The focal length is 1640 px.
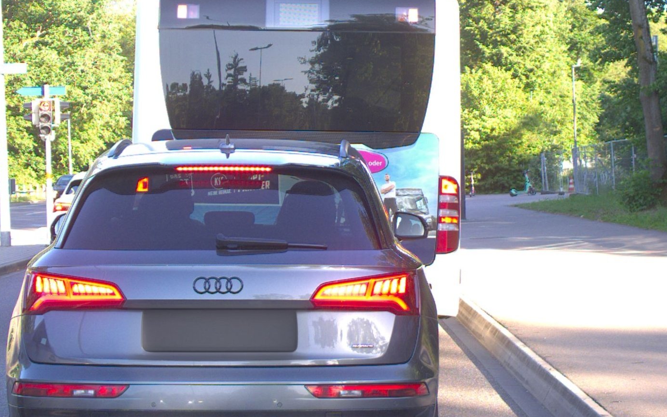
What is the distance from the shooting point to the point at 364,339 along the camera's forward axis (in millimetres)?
6633

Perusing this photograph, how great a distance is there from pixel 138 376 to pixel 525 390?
529cm

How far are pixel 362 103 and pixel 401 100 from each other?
29 centimetres

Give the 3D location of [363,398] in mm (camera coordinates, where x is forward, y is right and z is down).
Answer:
(6563, 119, 752)

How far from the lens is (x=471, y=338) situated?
14844 mm

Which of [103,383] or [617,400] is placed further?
[617,400]

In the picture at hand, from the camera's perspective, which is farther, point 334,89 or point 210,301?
point 334,89

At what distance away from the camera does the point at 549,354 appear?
12025 mm

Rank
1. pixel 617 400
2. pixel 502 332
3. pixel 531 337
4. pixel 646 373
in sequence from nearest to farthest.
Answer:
pixel 617 400 < pixel 646 373 < pixel 531 337 < pixel 502 332

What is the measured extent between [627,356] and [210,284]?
582cm

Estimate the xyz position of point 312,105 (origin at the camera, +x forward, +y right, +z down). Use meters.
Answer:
(12.34, -0.16, -0.77)

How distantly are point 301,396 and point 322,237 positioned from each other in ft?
3.02

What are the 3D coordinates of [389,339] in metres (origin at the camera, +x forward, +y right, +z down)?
(6.70, 0.23, 0.53)

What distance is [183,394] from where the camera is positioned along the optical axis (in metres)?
6.50

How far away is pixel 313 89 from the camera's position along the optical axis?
12303mm

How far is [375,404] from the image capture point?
21.5 ft

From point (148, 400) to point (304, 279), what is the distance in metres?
0.79

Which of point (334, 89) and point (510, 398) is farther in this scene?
point (334, 89)

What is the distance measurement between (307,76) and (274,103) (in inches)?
12.4

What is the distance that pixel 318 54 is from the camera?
12375 millimetres

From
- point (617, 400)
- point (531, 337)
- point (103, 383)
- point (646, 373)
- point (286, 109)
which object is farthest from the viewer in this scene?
point (531, 337)

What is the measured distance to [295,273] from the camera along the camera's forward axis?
661cm

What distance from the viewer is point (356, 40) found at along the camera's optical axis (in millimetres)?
12363
